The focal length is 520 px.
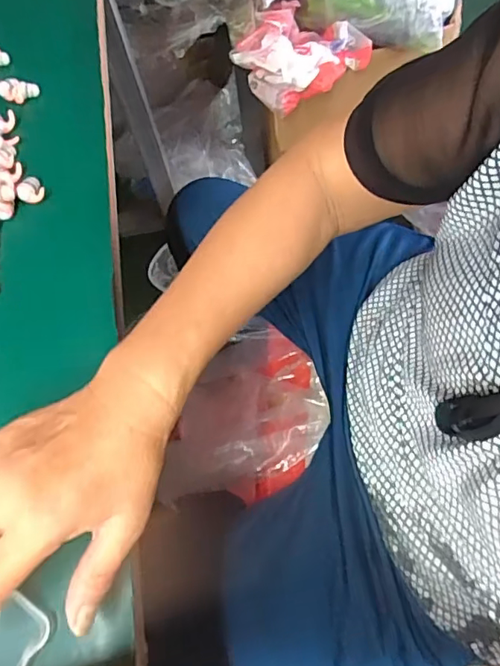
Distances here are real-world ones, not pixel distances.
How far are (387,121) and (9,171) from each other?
30.8cm

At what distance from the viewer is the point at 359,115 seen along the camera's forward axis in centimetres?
31.2

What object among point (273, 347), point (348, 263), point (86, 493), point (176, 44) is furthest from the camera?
point (176, 44)

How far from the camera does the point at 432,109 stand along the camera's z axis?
273 millimetres

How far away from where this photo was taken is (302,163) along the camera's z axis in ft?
1.095

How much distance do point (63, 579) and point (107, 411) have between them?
4.49 inches

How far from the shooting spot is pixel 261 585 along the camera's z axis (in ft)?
1.481

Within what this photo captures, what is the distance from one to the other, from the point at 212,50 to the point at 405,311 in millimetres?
1231

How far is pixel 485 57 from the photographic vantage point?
236 mm

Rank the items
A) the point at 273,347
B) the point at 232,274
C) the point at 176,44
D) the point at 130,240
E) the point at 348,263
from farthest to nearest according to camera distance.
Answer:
the point at 130,240 → the point at 176,44 → the point at 273,347 → the point at 348,263 → the point at 232,274

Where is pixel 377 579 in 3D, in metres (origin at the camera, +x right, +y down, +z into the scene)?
(0.105, 0.198, 0.443)

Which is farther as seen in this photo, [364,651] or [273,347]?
[273,347]

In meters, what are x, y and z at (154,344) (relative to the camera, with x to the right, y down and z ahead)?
(-0.053, 0.005, 0.301)

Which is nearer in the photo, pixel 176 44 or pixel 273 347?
pixel 273 347

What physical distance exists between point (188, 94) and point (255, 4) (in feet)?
1.513

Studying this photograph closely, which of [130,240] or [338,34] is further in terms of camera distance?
[130,240]

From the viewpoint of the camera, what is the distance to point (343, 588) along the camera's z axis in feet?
1.450

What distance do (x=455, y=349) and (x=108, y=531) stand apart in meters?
0.217

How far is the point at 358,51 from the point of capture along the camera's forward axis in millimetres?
831

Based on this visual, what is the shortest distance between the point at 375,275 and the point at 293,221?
208 millimetres

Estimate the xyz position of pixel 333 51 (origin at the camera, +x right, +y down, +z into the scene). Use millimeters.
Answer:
(141, -477, 818)

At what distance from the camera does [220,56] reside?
1388 millimetres

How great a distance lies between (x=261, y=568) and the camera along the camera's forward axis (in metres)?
0.458
